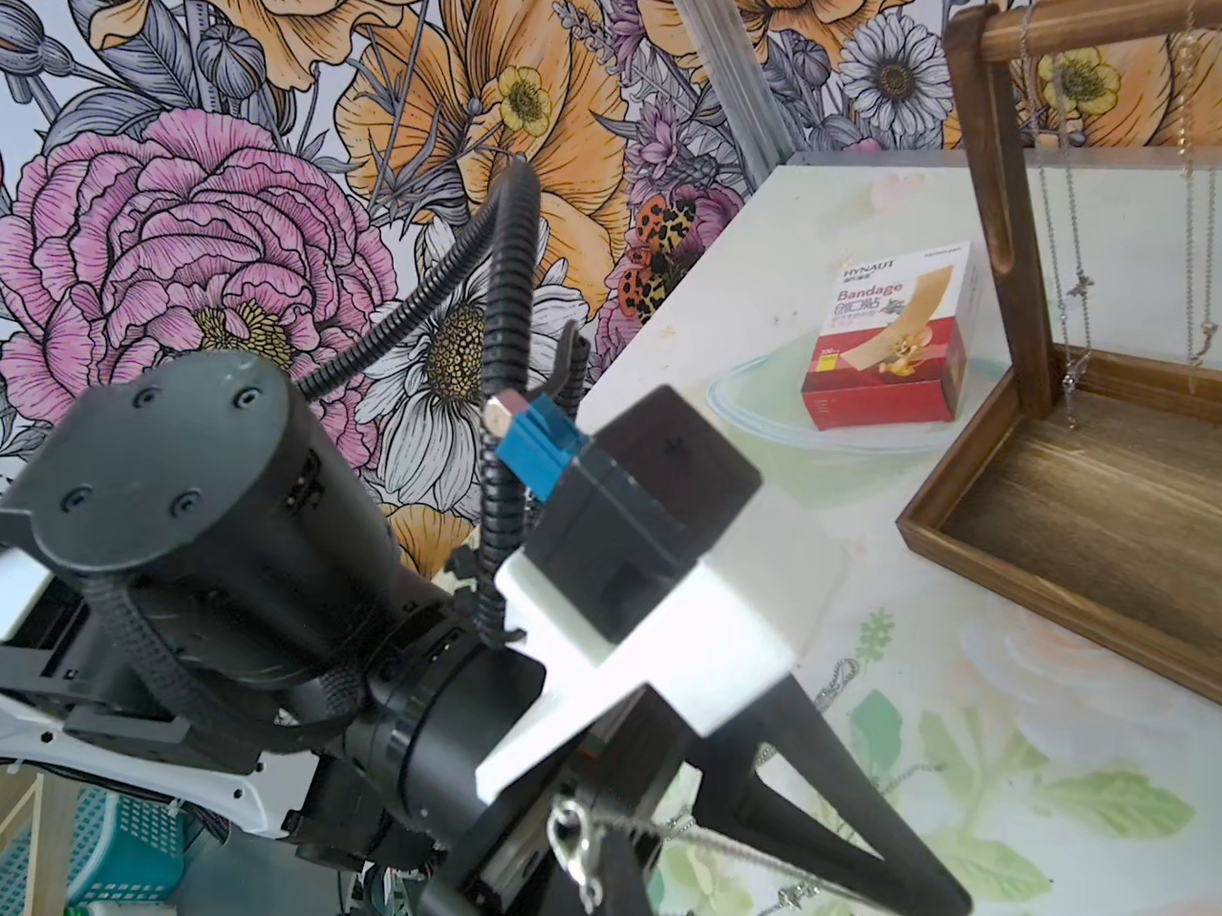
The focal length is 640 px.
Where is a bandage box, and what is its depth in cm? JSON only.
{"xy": [887, 366], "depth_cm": 47.7}
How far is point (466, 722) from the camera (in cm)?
17.4
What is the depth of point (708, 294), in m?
0.731
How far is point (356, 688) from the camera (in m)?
0.182
